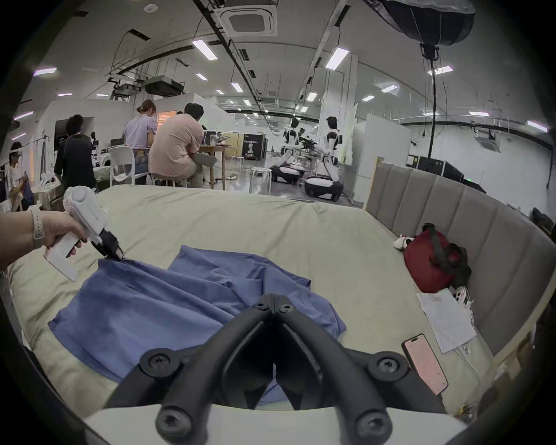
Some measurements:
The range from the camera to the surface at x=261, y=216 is 69.3 centimetres.
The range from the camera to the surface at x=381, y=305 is 31.6 centimetres.
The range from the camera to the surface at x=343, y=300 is 32.9 centimetres.
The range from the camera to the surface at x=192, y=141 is 119.6 centimetres.
